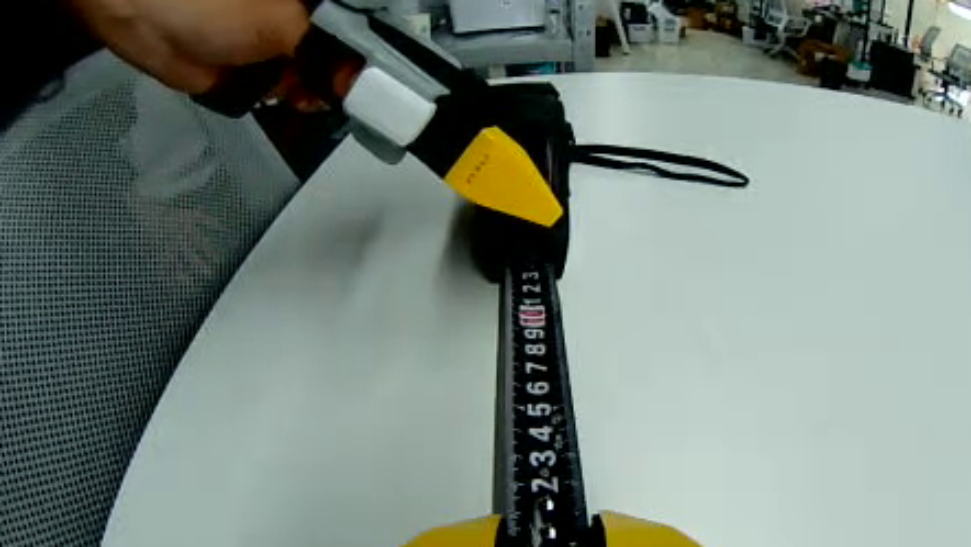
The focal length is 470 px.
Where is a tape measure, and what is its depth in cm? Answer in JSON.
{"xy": [539, 458], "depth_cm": 13.3}
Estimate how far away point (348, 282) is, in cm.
23.4
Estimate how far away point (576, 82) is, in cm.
51.8
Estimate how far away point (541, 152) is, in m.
0.202
